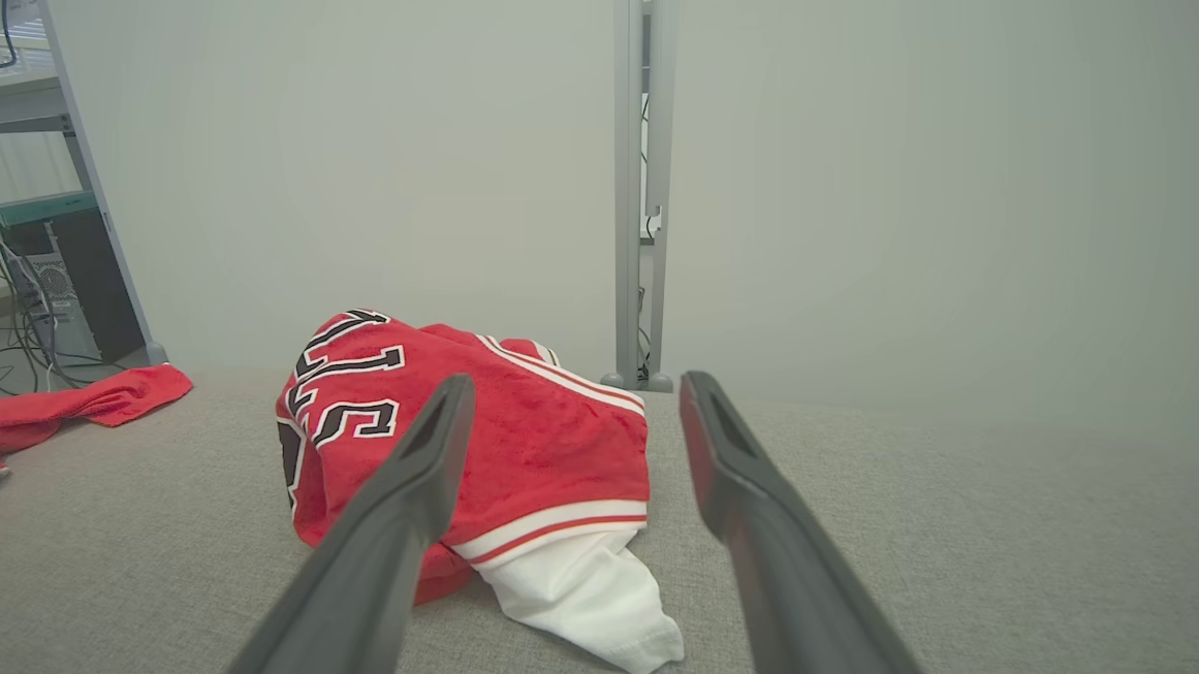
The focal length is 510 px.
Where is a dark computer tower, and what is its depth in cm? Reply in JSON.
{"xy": [62, 244], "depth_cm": 144.8}
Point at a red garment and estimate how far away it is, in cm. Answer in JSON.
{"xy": [21, 419], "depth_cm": 41.6}
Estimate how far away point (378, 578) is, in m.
0.064
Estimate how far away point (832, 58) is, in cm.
59.7
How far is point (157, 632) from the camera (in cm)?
24.4
